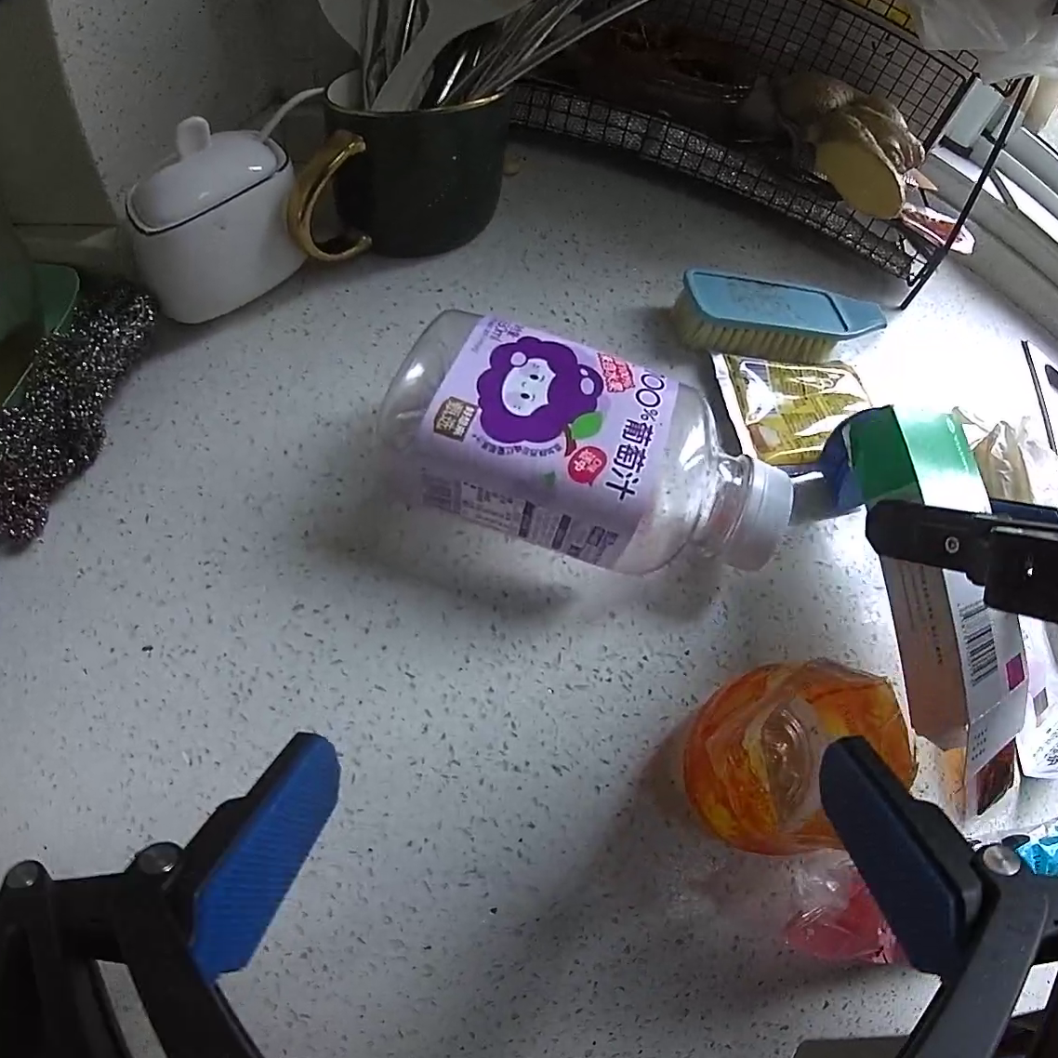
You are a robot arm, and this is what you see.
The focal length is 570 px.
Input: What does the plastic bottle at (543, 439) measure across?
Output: Around 6.6 cm
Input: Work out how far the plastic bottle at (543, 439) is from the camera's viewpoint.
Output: Around 16.1 cm
